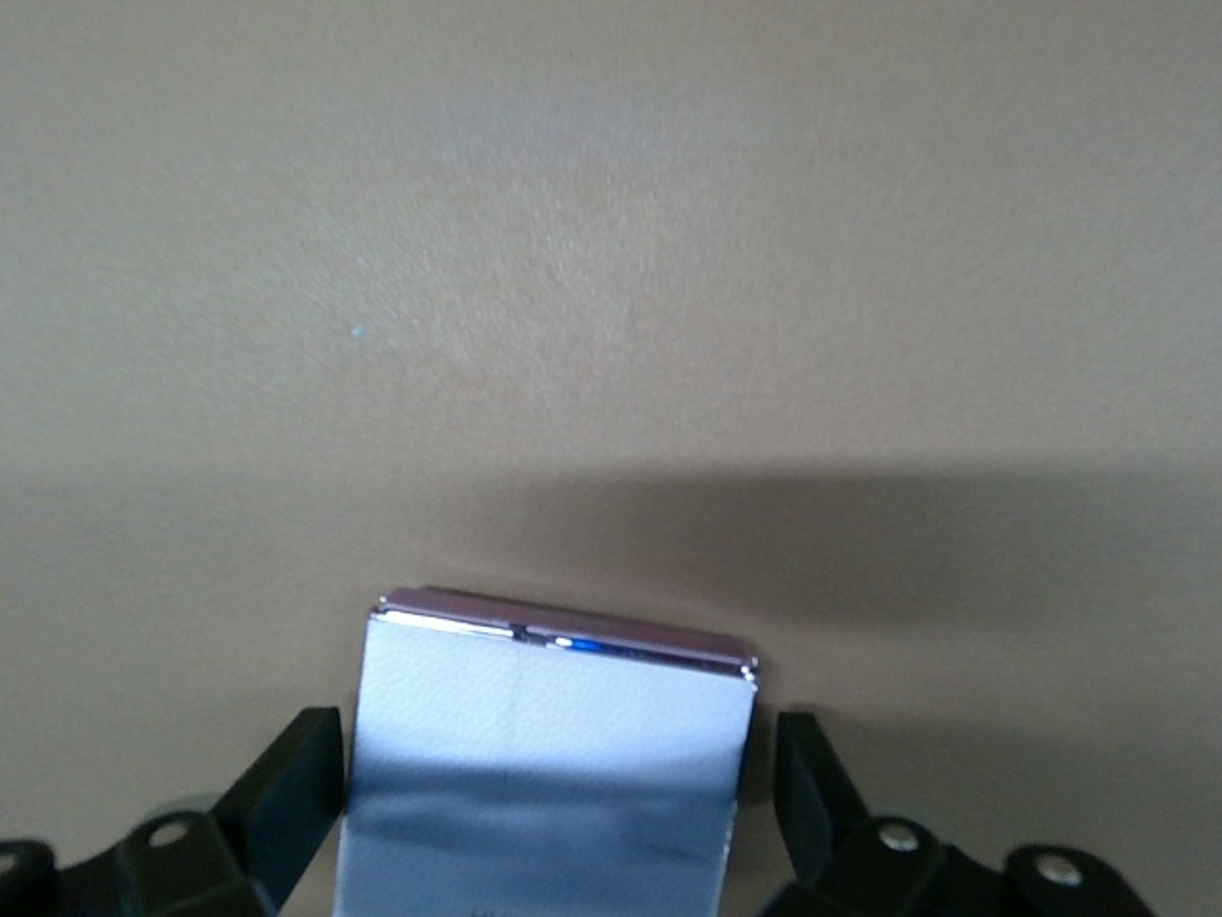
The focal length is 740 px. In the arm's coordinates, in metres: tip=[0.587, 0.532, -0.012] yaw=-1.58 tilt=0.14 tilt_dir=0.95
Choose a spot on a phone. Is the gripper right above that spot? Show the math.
Phone: pixel (545, 765)
Where the gripper would land: (567, 730)
Offset right in the picture ≈ 0.001 m
Offset up in the picture ≈ 0.005 m, after correcting for the viewing angle (in raw pixels, the point is below the landing spot)
Picture right, in the arm's axes = (cos(yaw), sin(yaw)) = (cos(-1.58), sin(-1.58)) = (-0.009, -1.000)
Picture up, in the arm's axes = (-sin(yaw), cos(yaw)) = (1.000, -0.009)
Move = offset right × picture right + offset up × picture up = 0.001 × (-0.009, -1.000) + 0.005 × (1.000, -0.009) = (0.005, -0.001) m
New position = tip + move = (0.587, 0.532) + (0.005, -0.001) = (0.592, 0.531) m
Length of the move = √(0.005² + (-0.001)²) = 0.005 m
Lined up (within 0.02 m)? 0.005 < 0.02, so yes
